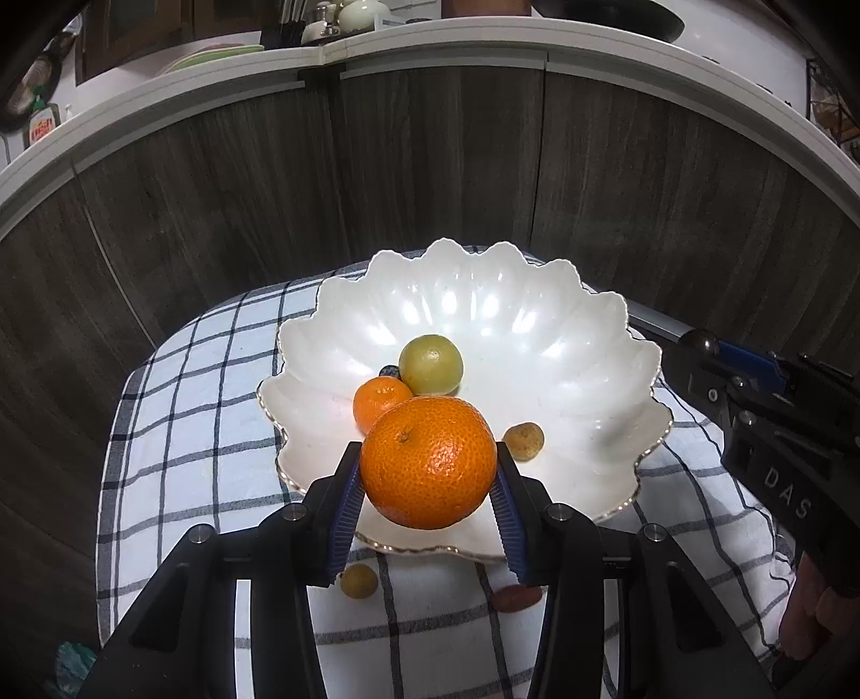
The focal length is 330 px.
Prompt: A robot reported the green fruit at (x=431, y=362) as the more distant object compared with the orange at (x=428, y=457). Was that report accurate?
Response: yes

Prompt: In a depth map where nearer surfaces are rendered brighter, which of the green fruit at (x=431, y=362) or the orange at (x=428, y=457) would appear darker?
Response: the green fruit

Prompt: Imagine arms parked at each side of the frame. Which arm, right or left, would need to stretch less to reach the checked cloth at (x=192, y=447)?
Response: left

